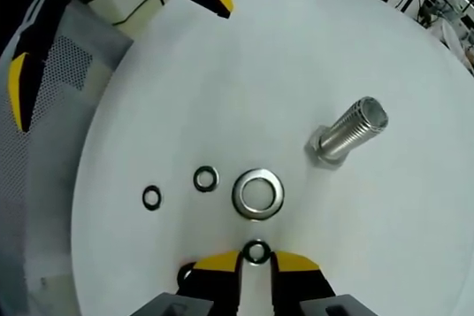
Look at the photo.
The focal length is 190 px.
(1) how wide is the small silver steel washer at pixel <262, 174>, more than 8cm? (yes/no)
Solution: No
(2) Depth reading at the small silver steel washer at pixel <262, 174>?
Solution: 13.2cm
